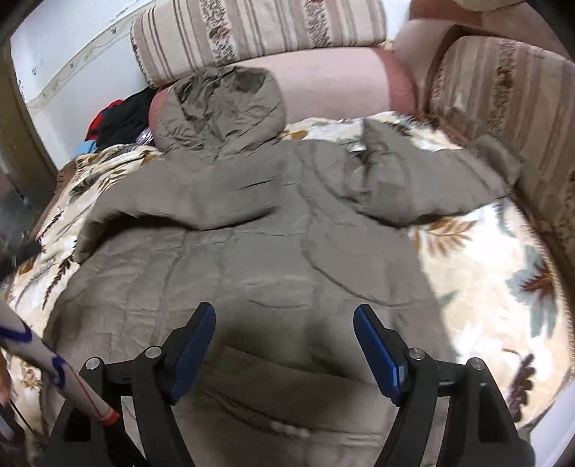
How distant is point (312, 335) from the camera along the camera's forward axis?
6.62 inches

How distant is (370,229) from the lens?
0.242 m

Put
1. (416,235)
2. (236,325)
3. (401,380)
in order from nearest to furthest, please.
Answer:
(401,380), (236,325), (416,235)

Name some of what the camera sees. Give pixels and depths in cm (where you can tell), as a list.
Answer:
- leaf-patterned blanket (493, 286)
- sofa (512, 111)
- olive quilted hooded jacket (250, 256): 23.6 cm
- pink bolster (333, 80): 50.3 cm

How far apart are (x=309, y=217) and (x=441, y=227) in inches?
7.24

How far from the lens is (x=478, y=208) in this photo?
273 millimetres

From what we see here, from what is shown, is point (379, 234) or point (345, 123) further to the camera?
point (345, 123)

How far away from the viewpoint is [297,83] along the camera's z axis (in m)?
0.510

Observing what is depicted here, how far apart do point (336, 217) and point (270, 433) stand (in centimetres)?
22.8

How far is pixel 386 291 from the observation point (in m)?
0.179

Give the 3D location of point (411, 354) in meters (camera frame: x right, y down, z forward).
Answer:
(0.047, 0.044, 0.068)

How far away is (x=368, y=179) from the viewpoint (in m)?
0.257

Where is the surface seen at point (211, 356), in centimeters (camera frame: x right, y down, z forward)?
(-6.3, 10.0, 16.1)

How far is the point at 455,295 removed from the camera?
0.192 metres

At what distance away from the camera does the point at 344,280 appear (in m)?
0.197

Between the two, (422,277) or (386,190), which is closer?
(422,277)

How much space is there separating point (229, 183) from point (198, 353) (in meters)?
0.297

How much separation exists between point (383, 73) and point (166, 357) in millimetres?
718
